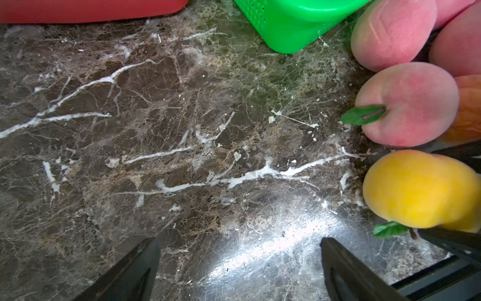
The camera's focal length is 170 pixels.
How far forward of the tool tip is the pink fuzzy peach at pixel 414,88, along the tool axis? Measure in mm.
98
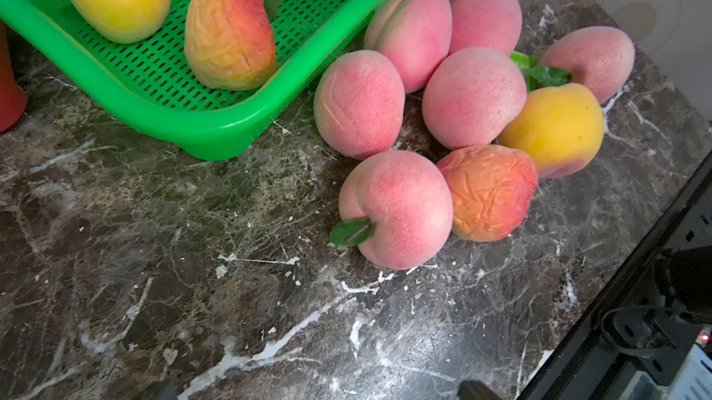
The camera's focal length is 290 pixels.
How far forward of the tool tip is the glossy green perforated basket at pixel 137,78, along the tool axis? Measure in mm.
216
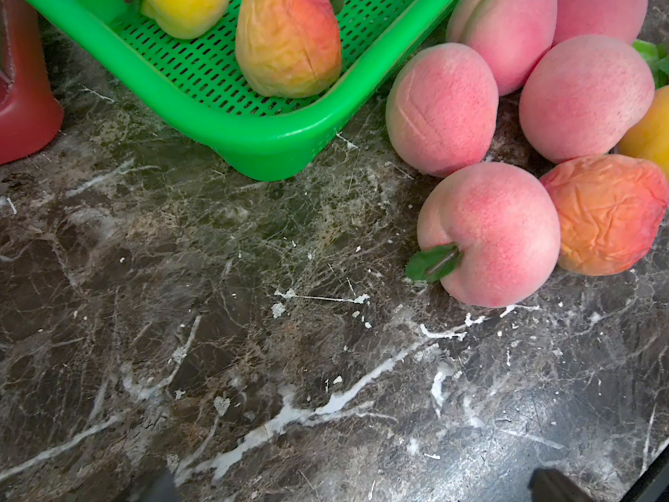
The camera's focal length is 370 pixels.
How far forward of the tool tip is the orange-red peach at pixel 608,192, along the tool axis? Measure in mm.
155
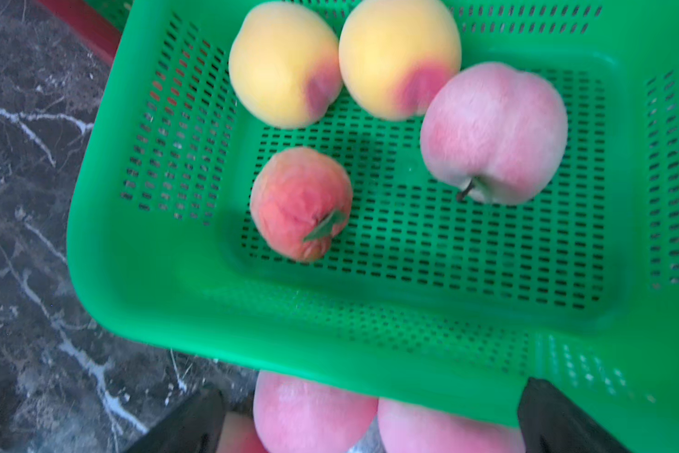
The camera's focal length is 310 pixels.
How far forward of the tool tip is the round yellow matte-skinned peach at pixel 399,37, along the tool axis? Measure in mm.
152
